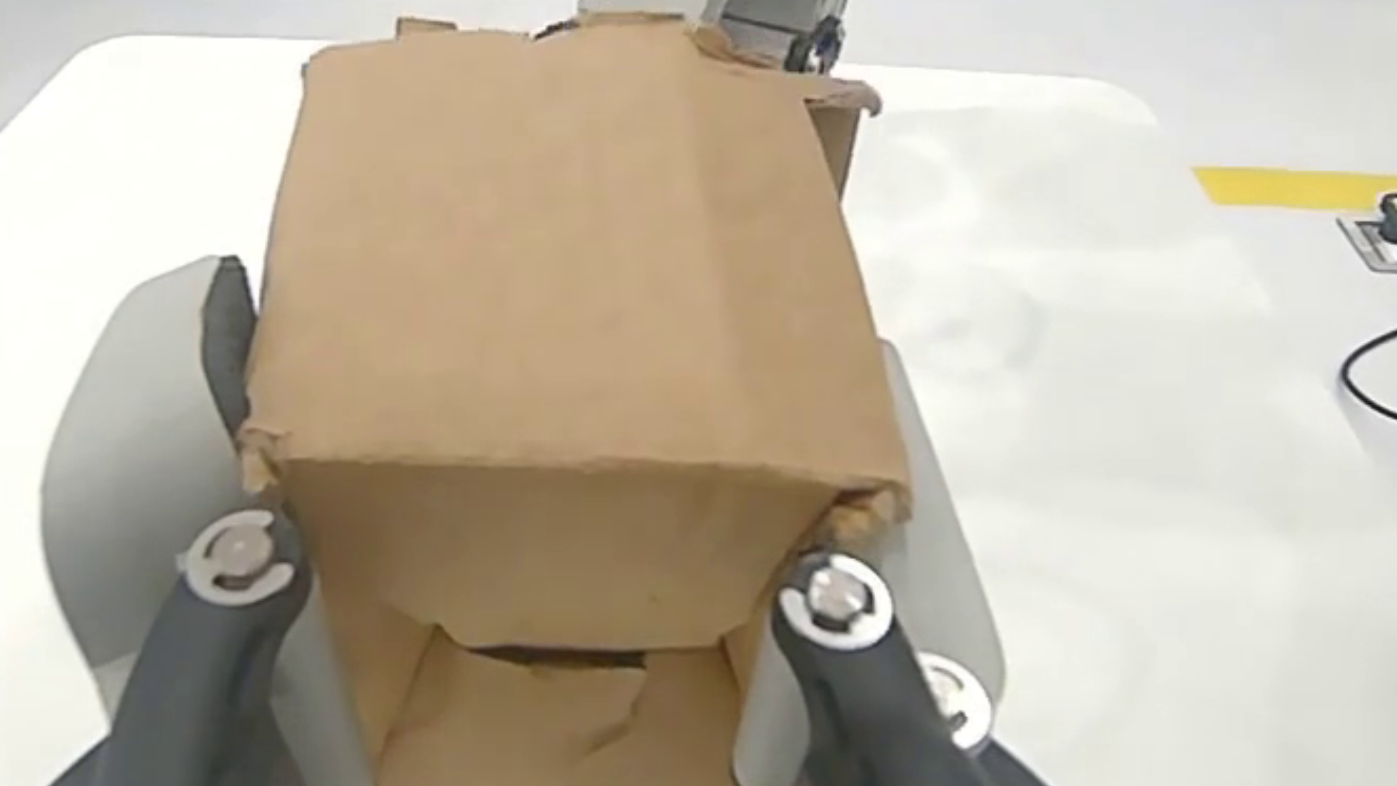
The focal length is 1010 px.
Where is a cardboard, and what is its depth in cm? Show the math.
Position in the image: (572, 365)
Edges: (241, 437), (900, 437)
Span in the image = 900 - 241 = 659 px
Actual span ≈ 6.3 cm
Depth = focal length × actual span / span in the image = 1010 × 6.3 / 659 = 9.7 cm
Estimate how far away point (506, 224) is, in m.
0.11
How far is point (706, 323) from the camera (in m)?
0.10
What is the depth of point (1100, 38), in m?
1.83
